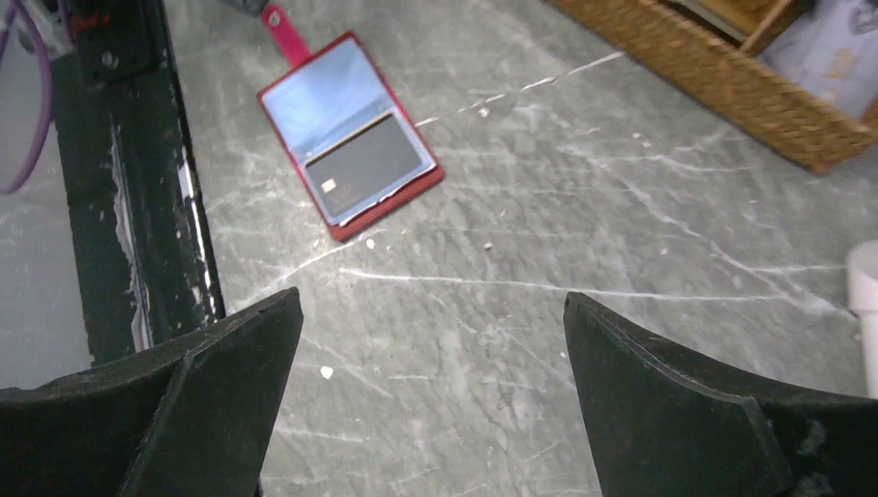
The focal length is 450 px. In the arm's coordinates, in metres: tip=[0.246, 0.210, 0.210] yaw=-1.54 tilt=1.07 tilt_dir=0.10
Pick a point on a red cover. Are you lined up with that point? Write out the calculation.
Red cover: pixel (343, 232)
Spot straight below the gripper: (475, 321)
Error right in the picture ≈ -0.105 m
Error up in the picture ≈ 0.071 m
Picture right, in the arm's axes = (cos(yaw), sin(yaw)) = (cos(-1.54), sin(-1.54)) = (0.031, -1.000)
Picture up, in the arm's axes = (-sin(yaw), cos(yaw)) = (1.000, 0.031)
Move = error right · picture right + error up · picture up = -0.105 · (0.031, -1.000) + 0.071 · (1.000, 0.031) = (0.068, 0.107) m
Goal = tip + move = (0.246, 0.210) + (0.068, 0.107) = (0.314, 0.317) m
Length of the move = √(0.068² + 0.107²) = 0.127 m
Lined up (within 0.02 m)? 0.127 ≥ 0.02, so no
